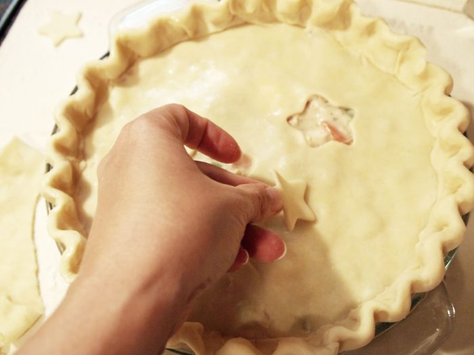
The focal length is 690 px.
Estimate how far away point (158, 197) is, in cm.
28.9
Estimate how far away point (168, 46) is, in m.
0.44
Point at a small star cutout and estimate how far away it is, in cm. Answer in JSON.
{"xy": [294, 201], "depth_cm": 36.6}
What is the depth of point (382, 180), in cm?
38.1
